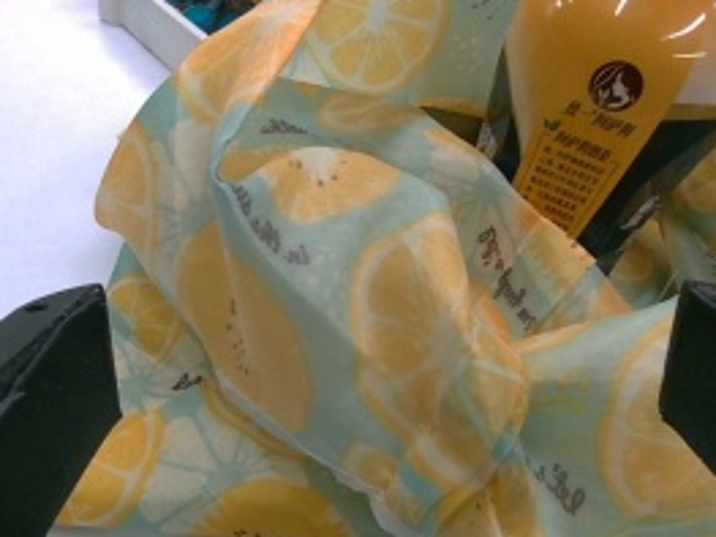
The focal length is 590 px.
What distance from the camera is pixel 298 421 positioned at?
0.110 metres

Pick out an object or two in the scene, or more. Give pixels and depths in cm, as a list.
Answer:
- lemon-print bag (366,336): 9.9 cm
- tray (148,4): 31.5 cm

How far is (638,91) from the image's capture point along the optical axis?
128 millimetres

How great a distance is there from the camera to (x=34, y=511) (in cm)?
6.9

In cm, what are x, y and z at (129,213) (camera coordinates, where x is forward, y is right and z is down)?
(12.5, -5.0, -1.2)

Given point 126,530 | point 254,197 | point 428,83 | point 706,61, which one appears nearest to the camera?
point 254,197

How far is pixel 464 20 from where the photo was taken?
175mm

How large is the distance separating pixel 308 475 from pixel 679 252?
183mm

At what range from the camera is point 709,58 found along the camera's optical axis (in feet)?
0.408

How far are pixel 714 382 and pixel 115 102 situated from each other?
0.942 ft

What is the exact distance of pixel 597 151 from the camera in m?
0.137

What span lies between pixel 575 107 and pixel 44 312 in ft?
0.378

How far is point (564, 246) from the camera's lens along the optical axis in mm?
142

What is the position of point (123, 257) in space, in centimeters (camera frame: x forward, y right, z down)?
(17.6, -7.1, -0.3)

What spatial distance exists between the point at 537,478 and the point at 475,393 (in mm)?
32

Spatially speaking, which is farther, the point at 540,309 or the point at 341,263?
the point at 540,309

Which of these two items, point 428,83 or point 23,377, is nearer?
point 23,377

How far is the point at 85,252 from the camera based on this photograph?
0.210 m
